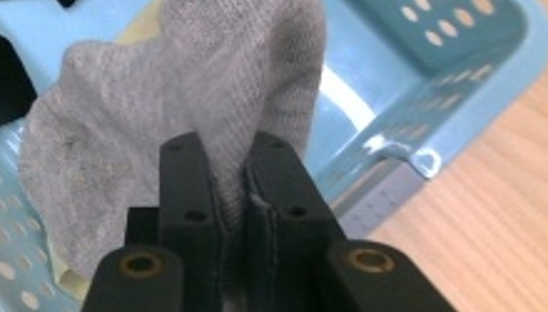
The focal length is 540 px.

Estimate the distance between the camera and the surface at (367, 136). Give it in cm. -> 27 cm
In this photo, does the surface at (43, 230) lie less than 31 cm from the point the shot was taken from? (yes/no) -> yes
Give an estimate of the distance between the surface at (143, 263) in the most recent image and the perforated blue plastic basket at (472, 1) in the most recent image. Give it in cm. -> 18 cm
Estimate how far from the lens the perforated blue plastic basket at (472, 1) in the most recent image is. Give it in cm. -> 21 cm
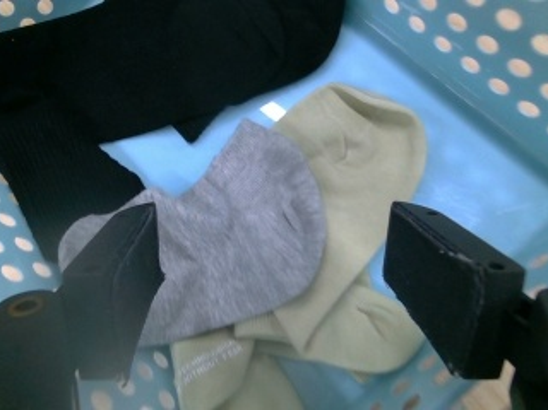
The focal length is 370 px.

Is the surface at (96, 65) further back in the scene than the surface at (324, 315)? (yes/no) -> yes
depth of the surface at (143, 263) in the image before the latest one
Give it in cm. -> 7 cm
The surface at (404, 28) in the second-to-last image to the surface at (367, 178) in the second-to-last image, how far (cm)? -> 9 cm
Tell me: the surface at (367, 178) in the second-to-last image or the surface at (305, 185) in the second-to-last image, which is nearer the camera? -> the surface at (305, 185) in the second-to-last image
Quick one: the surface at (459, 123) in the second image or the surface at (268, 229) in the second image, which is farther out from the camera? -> the surface at (459, 123) in the second image
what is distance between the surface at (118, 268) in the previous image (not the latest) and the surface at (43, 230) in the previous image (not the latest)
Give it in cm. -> 20 cm
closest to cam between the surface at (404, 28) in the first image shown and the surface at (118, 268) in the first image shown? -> the surface at (118, 268) in the first image shown
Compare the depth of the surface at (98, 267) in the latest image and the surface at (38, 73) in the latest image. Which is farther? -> the surface at (38, 73) in the latest image
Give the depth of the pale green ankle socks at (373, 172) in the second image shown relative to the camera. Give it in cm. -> 18 cm
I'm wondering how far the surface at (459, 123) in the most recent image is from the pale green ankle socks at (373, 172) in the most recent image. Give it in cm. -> 5 cm
